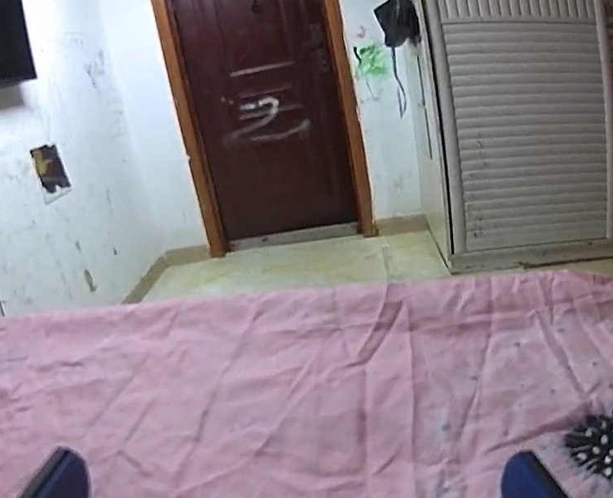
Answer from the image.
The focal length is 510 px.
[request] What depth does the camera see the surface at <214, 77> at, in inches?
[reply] About 100.1 inches.
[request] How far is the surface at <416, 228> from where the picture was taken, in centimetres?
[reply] About 264.8 centimetres.
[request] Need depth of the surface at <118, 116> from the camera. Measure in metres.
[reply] About 2.471 metres.
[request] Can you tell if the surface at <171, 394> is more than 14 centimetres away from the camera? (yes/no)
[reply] Yes.
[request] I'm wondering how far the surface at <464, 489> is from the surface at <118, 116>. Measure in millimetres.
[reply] About 2646 millimetres.
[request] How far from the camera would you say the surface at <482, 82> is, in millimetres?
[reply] About 1811 millimetres.
